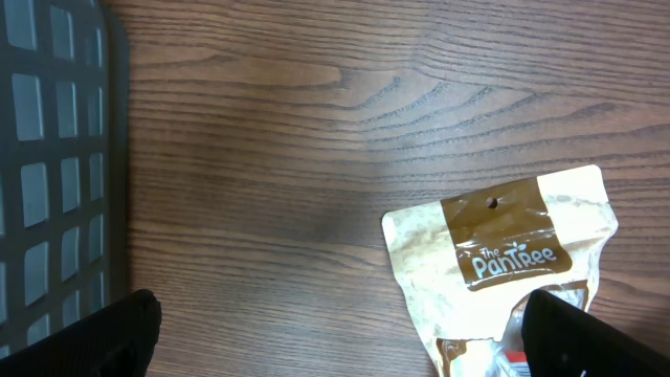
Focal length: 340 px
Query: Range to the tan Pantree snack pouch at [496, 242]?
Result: 25.0cm
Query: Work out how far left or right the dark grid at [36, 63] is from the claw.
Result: Left by 12.3cm
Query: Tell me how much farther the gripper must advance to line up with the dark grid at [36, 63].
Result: 7.6cm
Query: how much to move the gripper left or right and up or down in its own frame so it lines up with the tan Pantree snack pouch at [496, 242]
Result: Right by 11.8cm, down by 7.3cm
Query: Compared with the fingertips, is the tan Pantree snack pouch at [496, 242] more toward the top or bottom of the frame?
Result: Top
